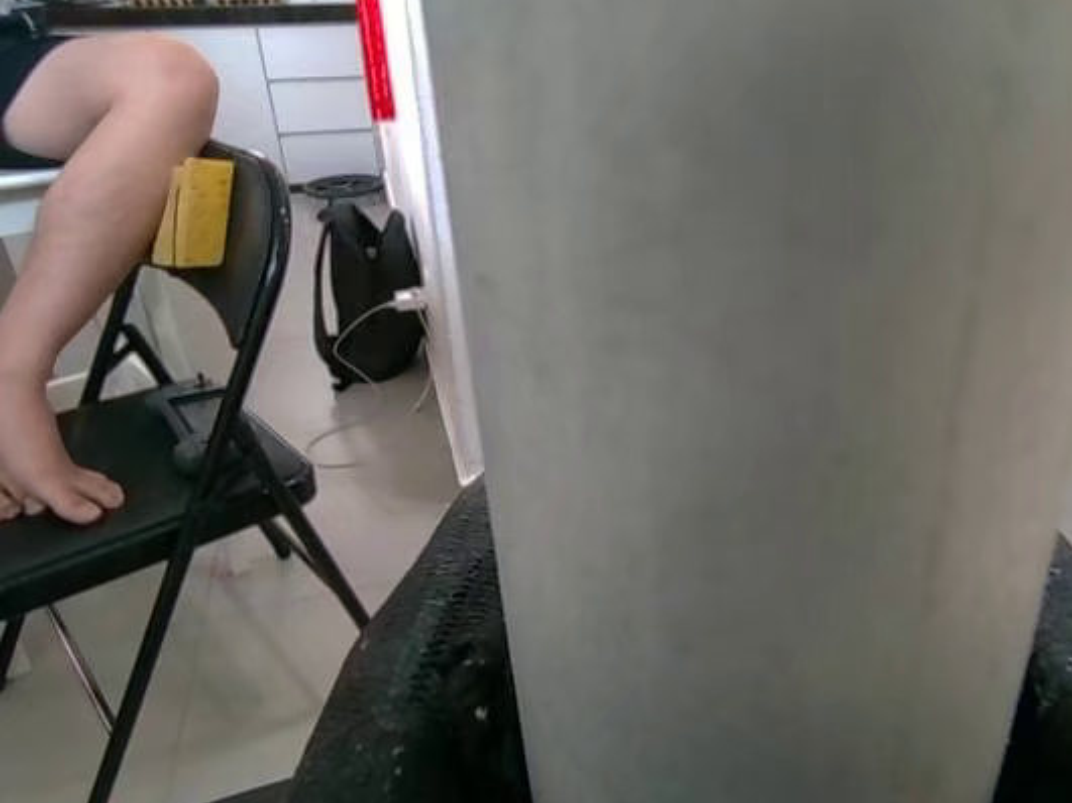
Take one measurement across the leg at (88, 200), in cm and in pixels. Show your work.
Real size: about 49.5 cm
Opposite edges: (18, 498), (128, 35)
Size in the image = sqrt((128 - 18)^2 + (498 - 35)^2) = 476 px
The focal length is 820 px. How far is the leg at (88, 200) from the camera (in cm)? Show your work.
Depth = focal length * real size / size in the image = 820 * 49.5 / 476 = 85.3 cm
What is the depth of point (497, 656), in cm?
6.1
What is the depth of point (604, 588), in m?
0.054
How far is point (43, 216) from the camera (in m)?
0.793
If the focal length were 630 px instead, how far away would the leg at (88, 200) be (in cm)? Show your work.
Depth = focal length * real size / size in the image = 630 * 49.5 / 476 = 65.5 cm
